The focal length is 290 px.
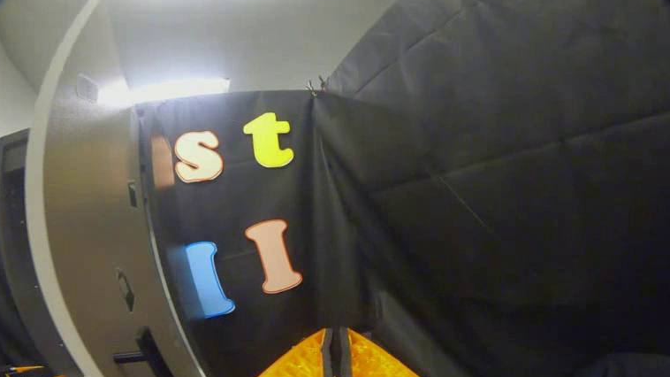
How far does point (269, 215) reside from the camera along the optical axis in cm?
109.1

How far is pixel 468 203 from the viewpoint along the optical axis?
0.612m

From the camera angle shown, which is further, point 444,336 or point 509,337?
point 444,336

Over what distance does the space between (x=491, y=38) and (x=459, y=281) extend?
69.8cm

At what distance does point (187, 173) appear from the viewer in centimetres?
97.2

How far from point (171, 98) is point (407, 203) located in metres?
1.073

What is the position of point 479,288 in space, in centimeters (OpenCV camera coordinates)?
(37.2, 28.2, 60.8)

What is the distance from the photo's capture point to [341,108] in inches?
43.09

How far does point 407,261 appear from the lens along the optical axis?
0.873 meters

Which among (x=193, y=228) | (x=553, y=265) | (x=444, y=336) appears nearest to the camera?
(x=553, y=265)

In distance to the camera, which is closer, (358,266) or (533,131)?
(533,131)

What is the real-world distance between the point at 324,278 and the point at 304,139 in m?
0.706

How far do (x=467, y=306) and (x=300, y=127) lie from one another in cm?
107.1

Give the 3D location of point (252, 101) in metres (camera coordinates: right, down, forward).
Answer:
(-0.380, -0.465, 1.217)

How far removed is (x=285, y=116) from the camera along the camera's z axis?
126.7 centimetres

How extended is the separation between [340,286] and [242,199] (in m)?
0.565

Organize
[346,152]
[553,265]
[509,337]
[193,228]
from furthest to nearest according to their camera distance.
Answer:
[346,152]
[193,228]
[509,337]
[553,265]

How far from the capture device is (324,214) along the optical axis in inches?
46.51

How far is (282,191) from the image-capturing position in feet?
3.771

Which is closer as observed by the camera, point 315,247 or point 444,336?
point 444,336

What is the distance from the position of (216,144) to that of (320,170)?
46.9 centimetres

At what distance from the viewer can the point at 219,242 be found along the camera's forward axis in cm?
96.1

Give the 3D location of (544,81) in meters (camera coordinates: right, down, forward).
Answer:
(0.402, -0.245, 0.395)
